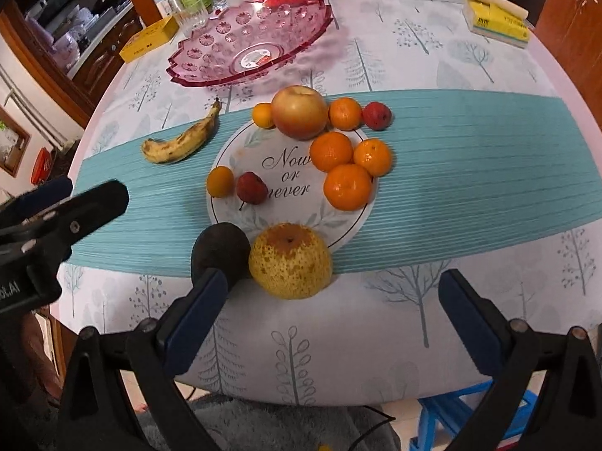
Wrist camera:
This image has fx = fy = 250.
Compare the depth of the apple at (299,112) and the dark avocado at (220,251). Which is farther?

Farther: the apple

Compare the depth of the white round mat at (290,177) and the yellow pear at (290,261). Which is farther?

Farther: the white round mat

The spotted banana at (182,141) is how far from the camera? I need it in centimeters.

28.5cm or so.

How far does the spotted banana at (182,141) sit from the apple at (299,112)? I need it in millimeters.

Just about 166mm.

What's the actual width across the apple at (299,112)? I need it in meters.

roughly 0.062m

